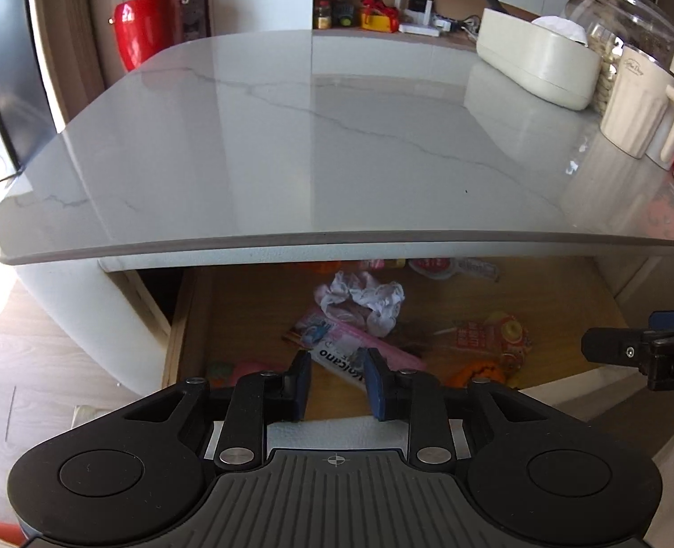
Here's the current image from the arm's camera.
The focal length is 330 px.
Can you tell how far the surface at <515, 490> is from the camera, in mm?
approximately 46 millimetres

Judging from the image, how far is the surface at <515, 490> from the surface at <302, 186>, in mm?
approximately 160 millimetres

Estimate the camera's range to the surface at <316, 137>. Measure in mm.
approximately 206 millimetres

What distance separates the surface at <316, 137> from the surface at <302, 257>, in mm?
approximately 94 millimetres

